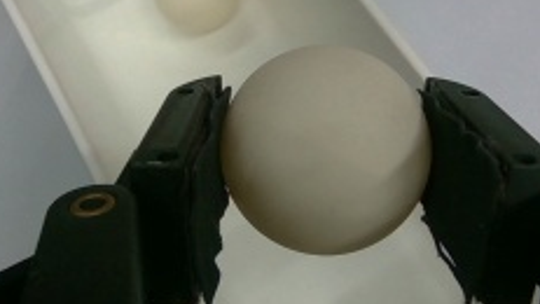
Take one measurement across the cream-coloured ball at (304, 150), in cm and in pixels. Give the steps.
Actual size ~ 3.7 cm
Endpoints: (223, 150), (428, 150)
Size in pixels = 428 - 223 = 205 px
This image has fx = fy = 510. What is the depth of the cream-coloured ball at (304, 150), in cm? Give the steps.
Distance = focal length * actual size / size in pixels = 510 * 3.7 / 205 = 9.2 cm
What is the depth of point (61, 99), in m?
0.146
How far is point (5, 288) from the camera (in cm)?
6.7
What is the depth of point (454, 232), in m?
0.085
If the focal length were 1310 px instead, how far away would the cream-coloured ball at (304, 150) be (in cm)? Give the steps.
Distance = focal length * actual size / size in pixels = 1310 * 3.7 / 205 = 23.6 cm
